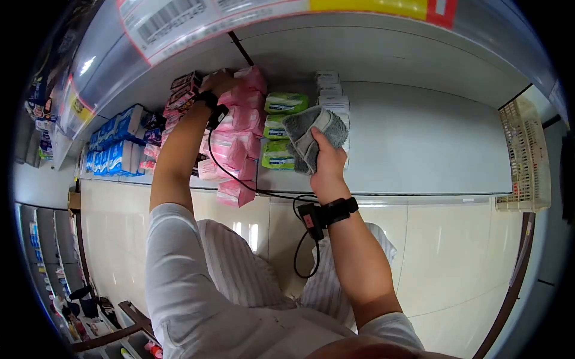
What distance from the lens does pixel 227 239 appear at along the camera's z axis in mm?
441

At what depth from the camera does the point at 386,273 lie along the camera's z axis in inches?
10.29

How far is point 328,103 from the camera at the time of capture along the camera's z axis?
518 mm

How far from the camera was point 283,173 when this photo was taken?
0.596 metres

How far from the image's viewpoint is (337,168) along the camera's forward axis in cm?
32.5

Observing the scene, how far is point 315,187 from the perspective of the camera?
0.342 m

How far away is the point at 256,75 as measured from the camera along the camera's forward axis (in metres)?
0.545

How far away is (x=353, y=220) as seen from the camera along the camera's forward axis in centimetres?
29.4

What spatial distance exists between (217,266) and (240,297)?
0.108 meters

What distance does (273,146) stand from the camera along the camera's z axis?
0.511 metres

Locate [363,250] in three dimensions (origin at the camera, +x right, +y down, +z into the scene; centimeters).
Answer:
(11.1, 11.6, 26.7)

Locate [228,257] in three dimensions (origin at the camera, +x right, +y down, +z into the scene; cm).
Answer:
(-16.9, 19.9, 41.5)

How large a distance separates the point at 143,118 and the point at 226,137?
739 mm

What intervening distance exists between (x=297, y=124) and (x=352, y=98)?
534mm

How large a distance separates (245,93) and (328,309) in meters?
0.645

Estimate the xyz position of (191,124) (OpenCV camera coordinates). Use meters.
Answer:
(-0.206, -0.110, 0.313)

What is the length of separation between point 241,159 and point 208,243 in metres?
0.255
